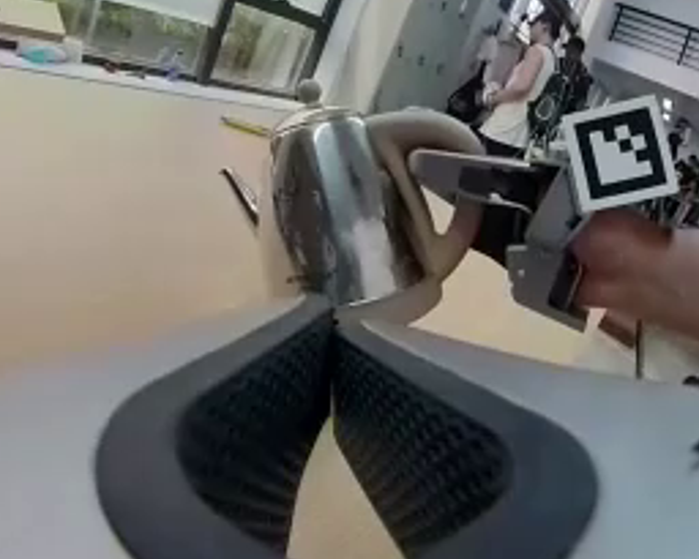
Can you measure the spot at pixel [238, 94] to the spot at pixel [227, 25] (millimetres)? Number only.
501
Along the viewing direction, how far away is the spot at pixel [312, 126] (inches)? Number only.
12.6
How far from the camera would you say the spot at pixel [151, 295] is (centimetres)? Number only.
40.7
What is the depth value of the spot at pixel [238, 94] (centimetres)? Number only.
263.3
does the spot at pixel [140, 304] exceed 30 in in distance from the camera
no
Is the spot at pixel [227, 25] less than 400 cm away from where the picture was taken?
yes
